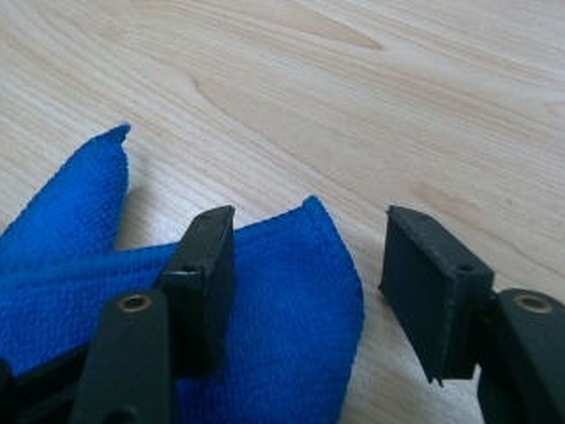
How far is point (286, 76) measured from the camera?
0.482 ft

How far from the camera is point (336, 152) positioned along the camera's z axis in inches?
5.20

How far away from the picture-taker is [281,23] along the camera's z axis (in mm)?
159

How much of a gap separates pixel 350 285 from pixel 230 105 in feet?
0.27

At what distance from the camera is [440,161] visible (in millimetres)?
131

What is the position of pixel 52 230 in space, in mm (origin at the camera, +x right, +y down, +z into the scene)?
(-56, 4, 91)

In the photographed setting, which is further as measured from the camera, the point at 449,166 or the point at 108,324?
the point at 449,166

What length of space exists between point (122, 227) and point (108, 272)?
35mm

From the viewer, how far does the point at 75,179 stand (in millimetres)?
97

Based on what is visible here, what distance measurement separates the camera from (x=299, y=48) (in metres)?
0.15

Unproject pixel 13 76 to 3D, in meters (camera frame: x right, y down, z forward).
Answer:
(-0.106, -0.053, 0.148)

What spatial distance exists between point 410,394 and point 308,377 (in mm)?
37

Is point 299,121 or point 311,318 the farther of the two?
point 299,121

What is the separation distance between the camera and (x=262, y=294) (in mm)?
91

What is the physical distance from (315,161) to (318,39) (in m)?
0.06

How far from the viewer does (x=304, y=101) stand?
14.2 cm

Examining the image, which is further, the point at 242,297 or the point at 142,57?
the point at 142,57

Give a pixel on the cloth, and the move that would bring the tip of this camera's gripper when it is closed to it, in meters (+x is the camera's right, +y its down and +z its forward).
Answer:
[293, 292], offset (-0.005, 0.011, -0.021)
